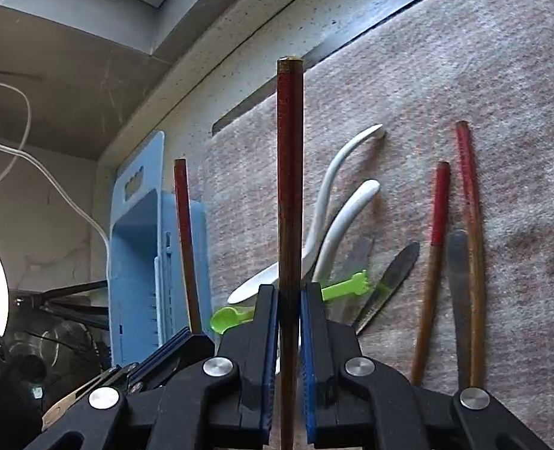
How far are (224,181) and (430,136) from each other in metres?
0.209

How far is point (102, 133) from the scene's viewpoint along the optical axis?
2.079ft

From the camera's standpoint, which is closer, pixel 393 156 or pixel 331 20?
pixel 393 156

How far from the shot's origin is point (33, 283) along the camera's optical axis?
576 mm

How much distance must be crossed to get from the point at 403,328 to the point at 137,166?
1.158 feet

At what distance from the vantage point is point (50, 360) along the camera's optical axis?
0.665 metres

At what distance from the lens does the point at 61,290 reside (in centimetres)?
57.0

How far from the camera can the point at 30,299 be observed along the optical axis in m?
0.508

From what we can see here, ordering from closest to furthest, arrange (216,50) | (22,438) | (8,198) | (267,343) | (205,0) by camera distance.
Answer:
(267,343) → (22,438) → (205,0) → (216,50) → (8,198)

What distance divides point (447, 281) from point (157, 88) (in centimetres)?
49.0

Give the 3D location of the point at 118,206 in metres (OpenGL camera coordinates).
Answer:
(-0.212, 0.022, -0.462)

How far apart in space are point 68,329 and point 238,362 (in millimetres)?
801

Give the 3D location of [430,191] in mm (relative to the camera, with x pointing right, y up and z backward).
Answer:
(89, 19, -201)

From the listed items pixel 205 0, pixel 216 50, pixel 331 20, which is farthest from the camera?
pixel 216 50

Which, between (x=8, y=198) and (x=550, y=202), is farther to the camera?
(x=8, y=198)

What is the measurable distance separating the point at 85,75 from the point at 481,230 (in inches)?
21.54

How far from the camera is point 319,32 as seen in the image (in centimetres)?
34.2

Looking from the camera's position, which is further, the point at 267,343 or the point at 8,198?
the point at 8,198

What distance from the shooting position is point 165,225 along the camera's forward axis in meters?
0.349

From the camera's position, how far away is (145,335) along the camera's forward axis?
0.462 m

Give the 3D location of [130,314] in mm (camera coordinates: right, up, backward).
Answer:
(-196, -122, -459)

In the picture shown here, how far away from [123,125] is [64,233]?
0.807 feet

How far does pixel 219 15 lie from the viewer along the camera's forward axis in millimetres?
405
